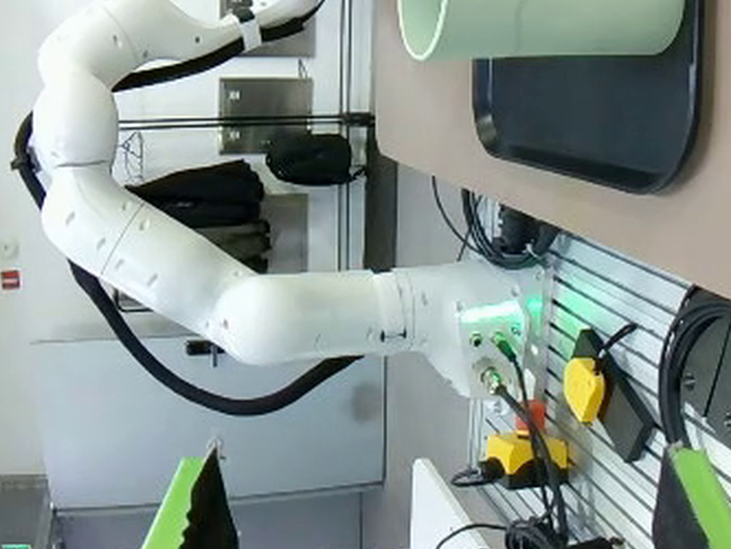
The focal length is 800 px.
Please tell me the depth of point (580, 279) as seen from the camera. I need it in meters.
0.869
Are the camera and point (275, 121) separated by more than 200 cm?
yes
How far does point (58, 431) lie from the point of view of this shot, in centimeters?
407.4
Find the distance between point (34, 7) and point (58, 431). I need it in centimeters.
229.4
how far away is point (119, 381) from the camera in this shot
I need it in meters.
4.079
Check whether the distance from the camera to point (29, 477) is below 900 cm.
yes
